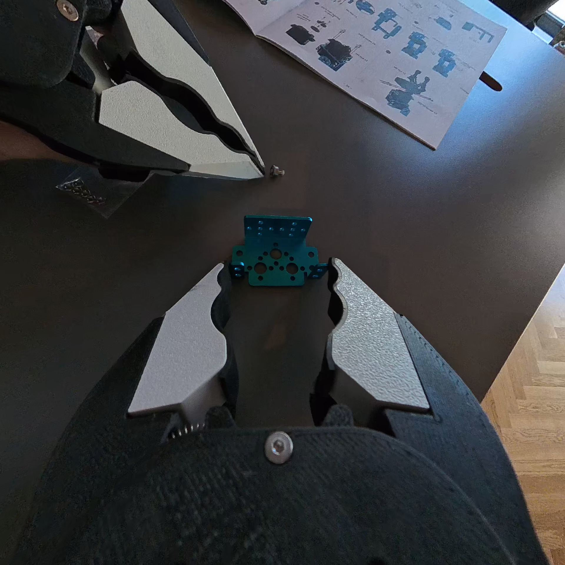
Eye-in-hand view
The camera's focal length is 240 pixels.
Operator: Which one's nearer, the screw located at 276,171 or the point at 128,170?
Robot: point at 128,170
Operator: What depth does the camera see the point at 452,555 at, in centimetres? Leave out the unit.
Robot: 3.8
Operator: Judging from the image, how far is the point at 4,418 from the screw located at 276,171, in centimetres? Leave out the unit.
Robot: 20.9
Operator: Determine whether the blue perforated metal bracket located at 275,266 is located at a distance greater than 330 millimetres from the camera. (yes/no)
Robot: no
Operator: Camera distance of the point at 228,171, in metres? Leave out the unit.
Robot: 0.151
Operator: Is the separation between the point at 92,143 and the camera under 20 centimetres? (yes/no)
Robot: yes
